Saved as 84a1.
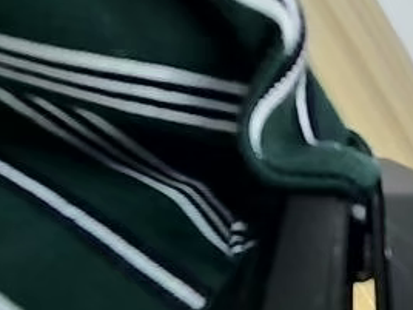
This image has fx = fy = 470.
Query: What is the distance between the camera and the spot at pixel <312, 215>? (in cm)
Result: About 6.9 cm from the camera.
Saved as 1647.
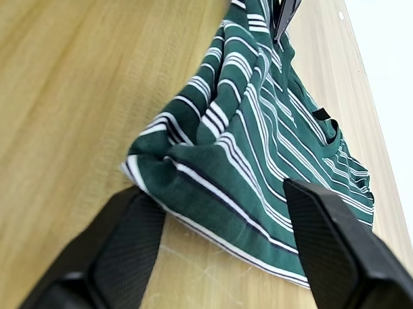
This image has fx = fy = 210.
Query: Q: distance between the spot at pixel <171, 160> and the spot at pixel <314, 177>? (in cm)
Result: Best guess: 18.9 cm.
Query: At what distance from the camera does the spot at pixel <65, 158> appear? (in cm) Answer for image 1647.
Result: Roughly 8.6 cm.
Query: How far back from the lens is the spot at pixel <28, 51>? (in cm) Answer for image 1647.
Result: 9.0 cm, roughly.
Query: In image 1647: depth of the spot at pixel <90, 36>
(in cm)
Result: Maybe 10.9 cm.
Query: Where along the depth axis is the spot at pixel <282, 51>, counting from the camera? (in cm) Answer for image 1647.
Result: Depth: 23.6 cm.
